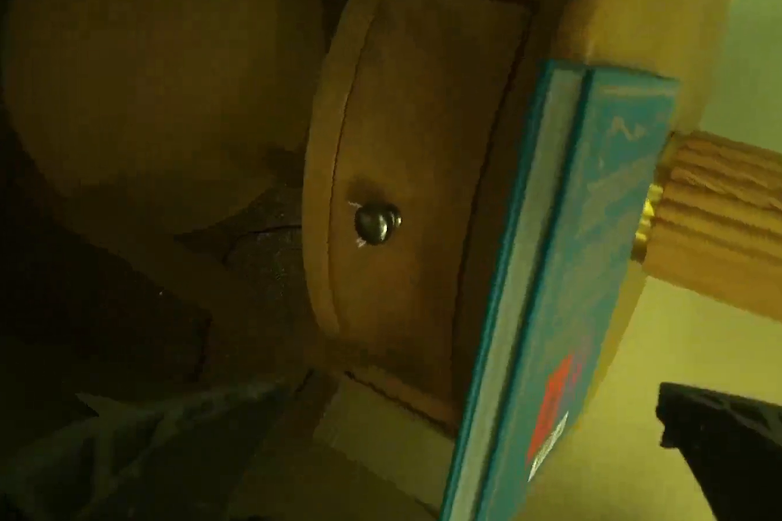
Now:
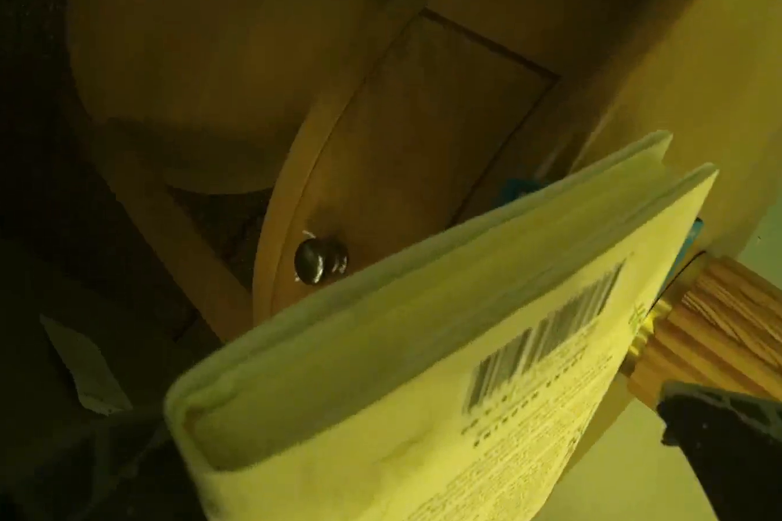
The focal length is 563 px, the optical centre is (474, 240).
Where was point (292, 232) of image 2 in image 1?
[334, 209]
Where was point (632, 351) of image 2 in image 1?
[639, 238]
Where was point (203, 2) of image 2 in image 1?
[132, 47]
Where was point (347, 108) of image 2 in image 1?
[352, 87]
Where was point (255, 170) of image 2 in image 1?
[225, 194]
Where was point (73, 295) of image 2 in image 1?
[95, 367]
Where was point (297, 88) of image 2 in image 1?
[241, 105]
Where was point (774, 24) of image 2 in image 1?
out of view
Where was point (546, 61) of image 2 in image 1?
out of view
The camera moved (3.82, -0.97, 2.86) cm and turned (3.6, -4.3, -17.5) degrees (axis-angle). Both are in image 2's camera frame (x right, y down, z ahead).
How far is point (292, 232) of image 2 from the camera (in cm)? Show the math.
Match in image 1: (334, 209)
Lens distortion: small
Without the rotation = (334, 209) rotated by (-3.6, 4.3, 17.5) degrees = (388, 211)
Disparity in x = 388 - 292 = 96 px
Pixels from centre = 388 - 474 = -86 px
Depth = (focal length * move right - pixels from centre * move ahead) / disparity = (563 * 3.82 - (-86) * 2.86) / 96 = (2150.66 - (-245.96)) / 96 = 2396.62 / 96 = 25.0 cm
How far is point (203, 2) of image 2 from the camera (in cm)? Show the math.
Match in image 1: (132, 47)
Lens distortion: too large to triangulate
Depth by eye: about 54.6 cm
